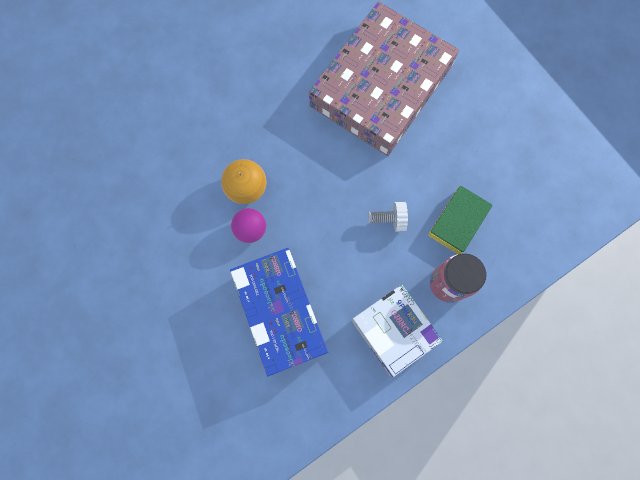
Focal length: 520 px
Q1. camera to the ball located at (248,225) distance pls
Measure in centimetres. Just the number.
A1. 80.6

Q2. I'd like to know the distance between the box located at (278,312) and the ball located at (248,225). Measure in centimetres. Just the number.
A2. 14.5

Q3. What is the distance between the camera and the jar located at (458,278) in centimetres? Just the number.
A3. 73.5

